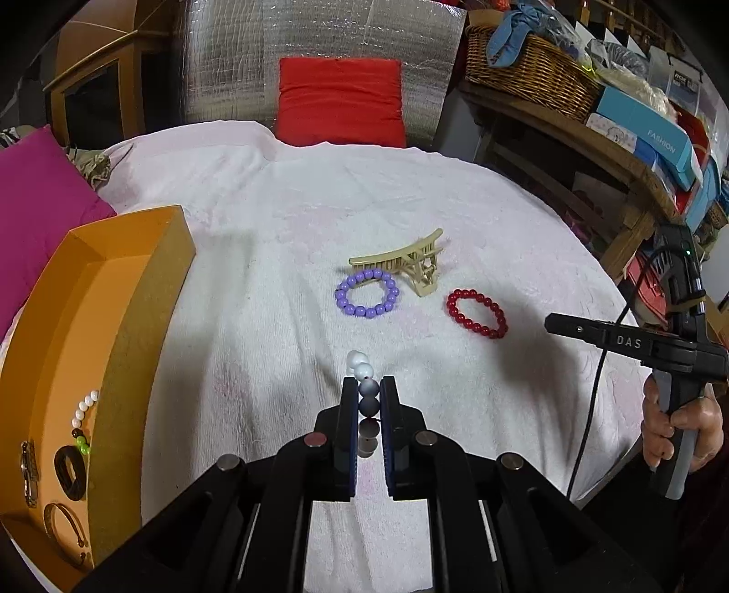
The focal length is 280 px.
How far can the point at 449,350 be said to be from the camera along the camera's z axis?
9.28 inches

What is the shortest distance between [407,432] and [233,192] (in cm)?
43.7

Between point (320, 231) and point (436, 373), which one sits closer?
point (436, 373)

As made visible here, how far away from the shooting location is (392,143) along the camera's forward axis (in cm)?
73.3

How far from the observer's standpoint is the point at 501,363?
0.233 meters

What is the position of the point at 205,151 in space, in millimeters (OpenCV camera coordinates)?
(-329, -334, 439)

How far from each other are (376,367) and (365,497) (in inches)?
3.97

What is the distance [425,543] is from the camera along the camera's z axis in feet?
0.473

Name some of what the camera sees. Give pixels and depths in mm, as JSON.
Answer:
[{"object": "worktop", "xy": [282, 218], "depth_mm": 333}]

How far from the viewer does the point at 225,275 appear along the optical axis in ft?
0.853

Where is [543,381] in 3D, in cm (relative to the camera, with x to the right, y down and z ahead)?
(17.4, 6.6, 22.6)

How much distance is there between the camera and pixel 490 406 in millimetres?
207

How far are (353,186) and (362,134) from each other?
1.367 ft

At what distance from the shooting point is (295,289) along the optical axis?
0.260 metres

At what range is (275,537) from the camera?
4.2 cm

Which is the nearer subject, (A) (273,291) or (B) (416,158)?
(A) (273,291)

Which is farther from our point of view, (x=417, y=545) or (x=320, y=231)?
(x=320, y=231)

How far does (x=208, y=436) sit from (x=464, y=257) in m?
0.327
